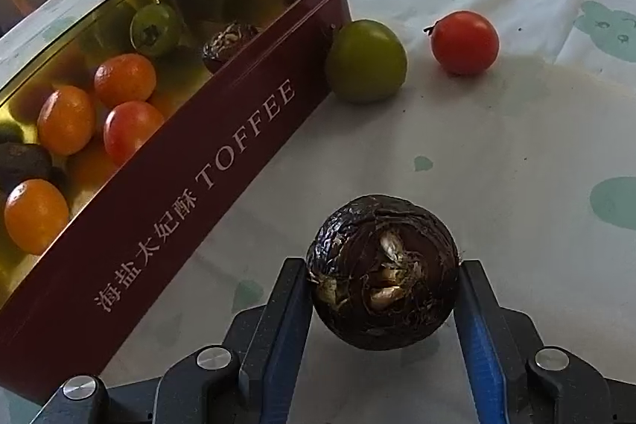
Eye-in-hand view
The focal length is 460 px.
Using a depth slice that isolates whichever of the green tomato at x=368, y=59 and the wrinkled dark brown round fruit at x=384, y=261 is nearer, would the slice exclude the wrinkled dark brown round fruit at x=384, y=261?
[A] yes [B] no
B
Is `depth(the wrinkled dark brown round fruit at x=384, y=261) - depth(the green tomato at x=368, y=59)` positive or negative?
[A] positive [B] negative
B
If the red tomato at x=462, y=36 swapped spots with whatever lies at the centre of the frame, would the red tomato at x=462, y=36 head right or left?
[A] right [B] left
B
